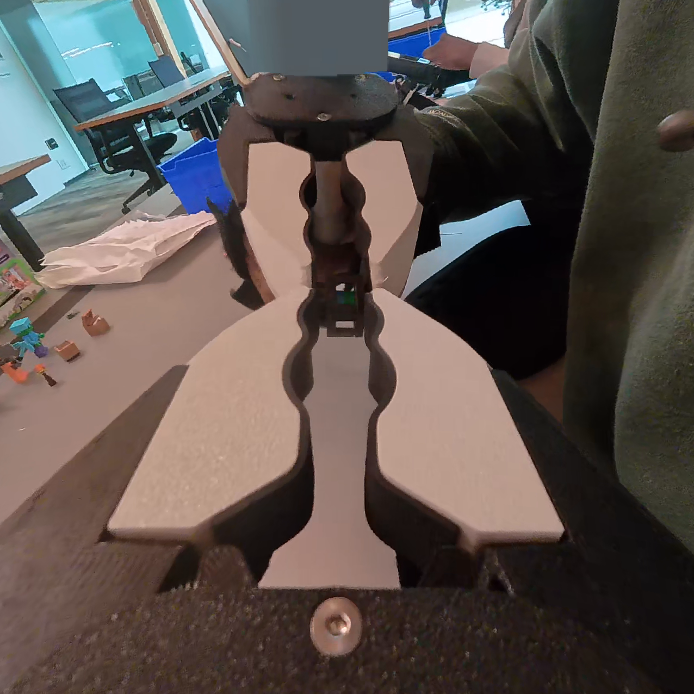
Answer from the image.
- Between the white paper bag seen at (128,249) and the spot at pixel (51,411), which is nearer the lens? Answer in a sentence.
- It looks like the spot at pixel (51,411) is nearer.
- Camera distance of the spot at pixel (13,351) (centimetres)? Tell me briefly.
- 43.5 centimetres.
- Give me the range from the camera to the spot at pixel (178,433). Give it in centimetres. Tell me briefly.
- Somewhere near 7.8 centimetres.
- Estimate how far from the lens the spot at pixel (13,423) is. Give it in centimetres. Tell me briefly.
- 39.8 centimetres from the camera.
- At what distance from the camera does the spot at pixel (674,126) appear (centimetres)? Tell me briefly.
- About 14.3 centimetres.
